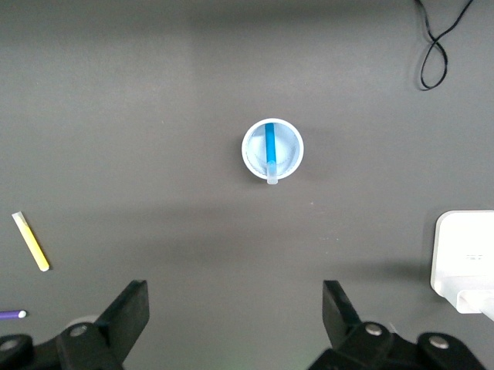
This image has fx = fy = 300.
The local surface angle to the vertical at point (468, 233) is 86°.
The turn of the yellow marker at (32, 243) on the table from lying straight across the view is 70°.
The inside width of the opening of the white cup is 81 millimeters.
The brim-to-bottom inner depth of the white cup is 98 millimeters.
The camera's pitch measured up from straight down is 14°.
